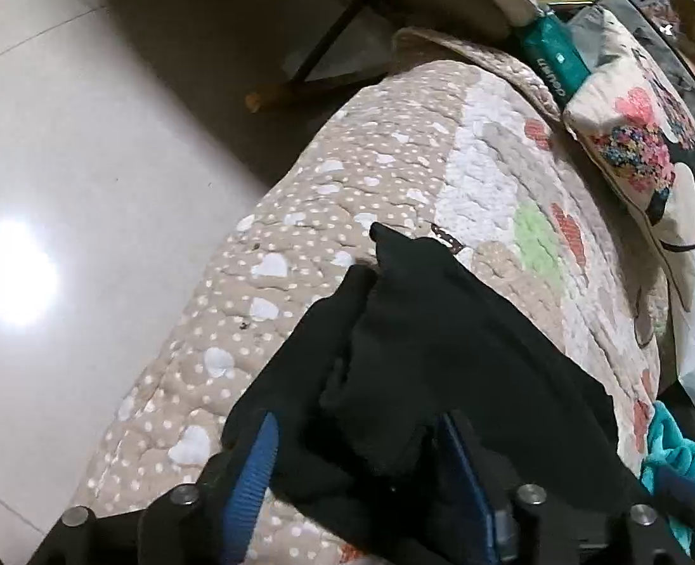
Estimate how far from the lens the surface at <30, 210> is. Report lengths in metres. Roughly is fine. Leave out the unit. 0.36
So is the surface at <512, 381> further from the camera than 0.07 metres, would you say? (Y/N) Y
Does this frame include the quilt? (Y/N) Y
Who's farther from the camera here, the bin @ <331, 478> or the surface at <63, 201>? not in view
